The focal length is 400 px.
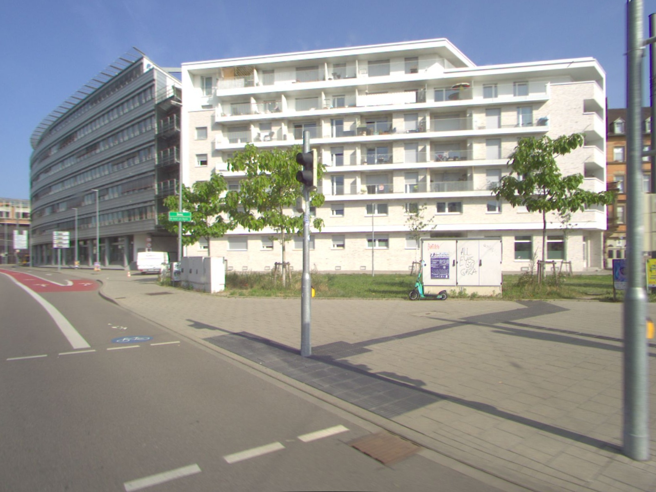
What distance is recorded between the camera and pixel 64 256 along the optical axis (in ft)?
219

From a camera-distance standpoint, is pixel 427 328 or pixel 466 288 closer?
pixel 427 328

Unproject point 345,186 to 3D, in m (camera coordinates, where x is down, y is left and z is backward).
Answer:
(-5.72, -1.74, -40.15)

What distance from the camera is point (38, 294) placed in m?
16.9

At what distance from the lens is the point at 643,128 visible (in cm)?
316

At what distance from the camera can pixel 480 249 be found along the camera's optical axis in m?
13.1

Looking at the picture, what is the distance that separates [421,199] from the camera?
1530 inches

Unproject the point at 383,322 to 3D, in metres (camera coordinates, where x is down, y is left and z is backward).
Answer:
(1.63, -1.23, -8.87)

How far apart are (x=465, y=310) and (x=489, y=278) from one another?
3.12 metres

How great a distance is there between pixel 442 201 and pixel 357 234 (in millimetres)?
8744

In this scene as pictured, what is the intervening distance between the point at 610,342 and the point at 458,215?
1281 inches

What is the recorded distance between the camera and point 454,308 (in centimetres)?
1092

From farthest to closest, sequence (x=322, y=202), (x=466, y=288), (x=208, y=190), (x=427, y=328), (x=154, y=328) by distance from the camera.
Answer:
(x=208, y=190) > (x=322, y=202) > (x=466, y=288) > (x=154, y=328) > (x=427, y=328)

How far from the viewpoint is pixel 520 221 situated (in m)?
37.3

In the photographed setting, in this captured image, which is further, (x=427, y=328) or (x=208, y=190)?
(x=208, y=190)

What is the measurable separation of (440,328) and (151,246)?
45.3 metres

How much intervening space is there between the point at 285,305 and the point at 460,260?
589cm

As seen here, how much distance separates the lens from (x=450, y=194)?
37817 millimetres

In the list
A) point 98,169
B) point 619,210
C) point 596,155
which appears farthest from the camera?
point 98,169

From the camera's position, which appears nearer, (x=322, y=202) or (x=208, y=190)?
(x=322, y=202)

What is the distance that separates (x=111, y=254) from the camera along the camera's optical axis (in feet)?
182

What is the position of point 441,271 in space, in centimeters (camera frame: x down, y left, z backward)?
(81, -375, -1327)

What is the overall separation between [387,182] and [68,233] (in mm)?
46354
